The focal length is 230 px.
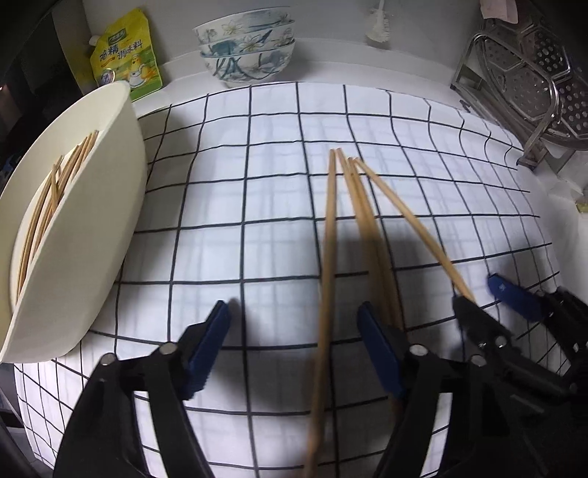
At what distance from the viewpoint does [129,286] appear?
12.5 cm

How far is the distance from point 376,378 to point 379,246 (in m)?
0.082

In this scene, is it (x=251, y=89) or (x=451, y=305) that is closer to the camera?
(x=451, y=305)

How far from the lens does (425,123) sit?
0.614 ft

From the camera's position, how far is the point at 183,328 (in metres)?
0.117

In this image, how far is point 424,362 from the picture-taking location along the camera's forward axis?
64 mm

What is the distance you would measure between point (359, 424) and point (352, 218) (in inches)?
5.16

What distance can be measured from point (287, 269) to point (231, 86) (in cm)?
24.4

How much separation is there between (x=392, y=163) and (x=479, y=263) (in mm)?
112

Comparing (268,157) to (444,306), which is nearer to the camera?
(444,306)

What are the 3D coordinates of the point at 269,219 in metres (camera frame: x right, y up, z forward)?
(-0.016, 0.018, 0.147)

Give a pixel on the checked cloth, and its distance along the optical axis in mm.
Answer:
(271, 206), 152 mm

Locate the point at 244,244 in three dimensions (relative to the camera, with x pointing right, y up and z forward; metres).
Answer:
(-0.031, 0.002, 0.140)

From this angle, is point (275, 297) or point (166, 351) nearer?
point (166, 351)

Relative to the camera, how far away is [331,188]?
0.514 feet

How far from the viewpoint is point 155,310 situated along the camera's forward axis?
0.394 ft

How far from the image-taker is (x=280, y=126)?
0.611ft

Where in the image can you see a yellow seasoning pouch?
(125, 55)

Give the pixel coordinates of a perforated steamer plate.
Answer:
[532,84]

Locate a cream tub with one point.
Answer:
(85, 235)

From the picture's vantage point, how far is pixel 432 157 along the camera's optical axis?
7.08 inches
